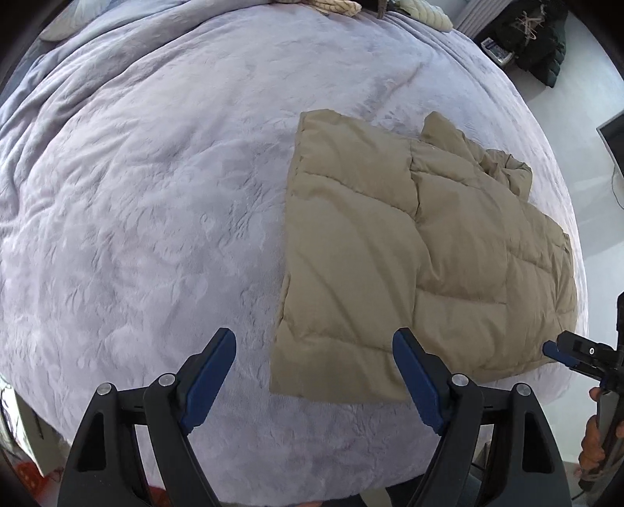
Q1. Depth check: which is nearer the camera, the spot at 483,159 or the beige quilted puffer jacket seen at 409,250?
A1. The beige quilted puffer jacket seen at 409,250.

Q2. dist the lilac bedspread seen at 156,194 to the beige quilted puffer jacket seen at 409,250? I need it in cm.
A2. 24.9cm.

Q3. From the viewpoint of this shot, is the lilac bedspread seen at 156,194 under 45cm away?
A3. Yes.

